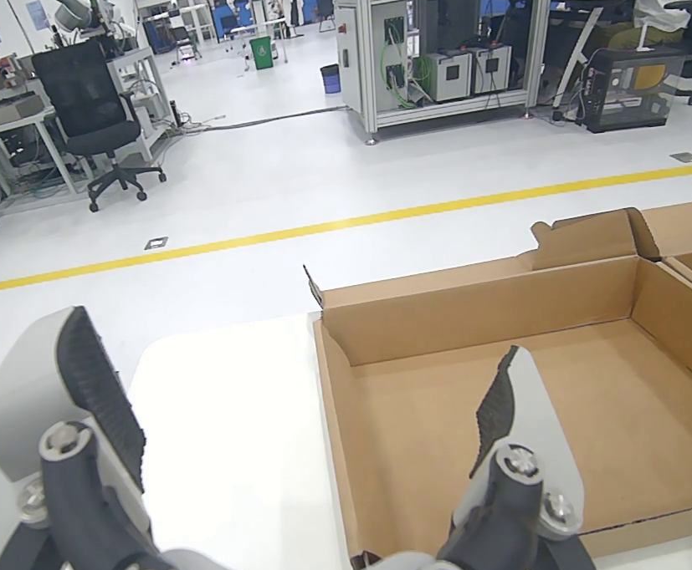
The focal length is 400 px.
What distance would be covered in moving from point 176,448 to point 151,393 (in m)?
0.087

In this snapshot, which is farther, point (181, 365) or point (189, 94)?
point (189, 94)

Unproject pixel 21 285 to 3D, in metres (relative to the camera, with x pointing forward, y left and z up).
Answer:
(2.086, 1.878, 0.014)

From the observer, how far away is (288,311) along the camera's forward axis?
166.9cm

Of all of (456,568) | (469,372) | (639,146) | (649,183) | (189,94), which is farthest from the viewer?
(189,94)

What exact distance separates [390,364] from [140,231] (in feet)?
8.198

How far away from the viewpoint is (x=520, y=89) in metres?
3.333

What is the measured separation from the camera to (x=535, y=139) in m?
2.875

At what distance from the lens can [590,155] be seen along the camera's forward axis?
101.66 inches

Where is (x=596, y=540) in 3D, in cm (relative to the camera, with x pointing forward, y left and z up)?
(22.2, -14.3, -14.4)

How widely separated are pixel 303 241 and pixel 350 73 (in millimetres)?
1787

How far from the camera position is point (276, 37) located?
20.984 ft

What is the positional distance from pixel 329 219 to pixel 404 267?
643mm

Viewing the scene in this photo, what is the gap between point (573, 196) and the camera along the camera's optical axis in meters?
2.195

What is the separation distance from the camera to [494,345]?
415mm

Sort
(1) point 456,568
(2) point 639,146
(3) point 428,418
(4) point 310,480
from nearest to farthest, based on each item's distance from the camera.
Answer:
(1) point 456,568 → (4) point 310,480 → (3) point 428,418 → (2) point 639,146

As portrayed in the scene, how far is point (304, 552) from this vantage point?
0.896 feet

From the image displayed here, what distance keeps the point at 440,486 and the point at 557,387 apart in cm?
14.7

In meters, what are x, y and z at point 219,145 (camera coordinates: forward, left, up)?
(3.696, 1.160, 1.285)

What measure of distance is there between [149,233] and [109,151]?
987 millimetres

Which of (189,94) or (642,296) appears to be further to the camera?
(189,94)

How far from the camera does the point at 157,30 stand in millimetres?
5992

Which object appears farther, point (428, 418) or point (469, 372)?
point (469, 372)
